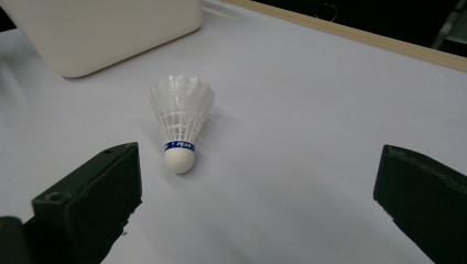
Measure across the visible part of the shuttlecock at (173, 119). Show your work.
Real size ≈ 6.7 cm
Endpoints: (164, 152), (187, 77)
Size in pixels = √((187 - 164)² + (152 - 77)²) = 78 px
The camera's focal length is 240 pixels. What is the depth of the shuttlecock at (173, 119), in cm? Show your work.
Distance from the camera = focal length × real size / size in pixels = 240 × 6.7 / 78 = 20.6 cm
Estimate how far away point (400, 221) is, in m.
0.07
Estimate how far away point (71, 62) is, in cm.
29.5
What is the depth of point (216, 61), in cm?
33.2
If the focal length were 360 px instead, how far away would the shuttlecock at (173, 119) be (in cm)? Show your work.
Distance from the camera = focal length × real size / size in pixels = 360 × 6.7 / 78 = 30.9 cm
